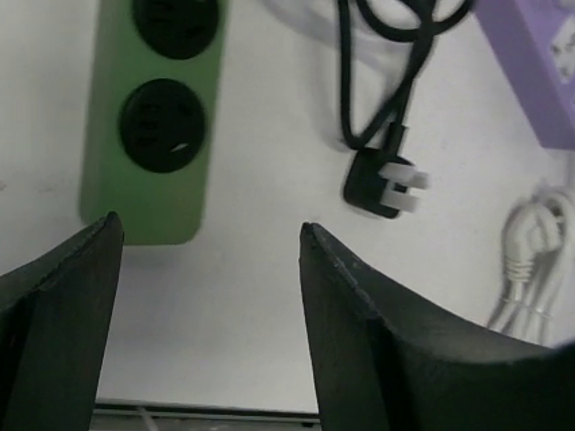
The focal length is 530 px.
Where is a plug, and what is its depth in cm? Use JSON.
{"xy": [381, 179], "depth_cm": 28.9}
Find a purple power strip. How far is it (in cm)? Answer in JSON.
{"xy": [539, 39], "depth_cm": 32.1}
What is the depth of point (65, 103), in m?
0.22
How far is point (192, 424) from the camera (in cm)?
27.1
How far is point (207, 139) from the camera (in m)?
0.22
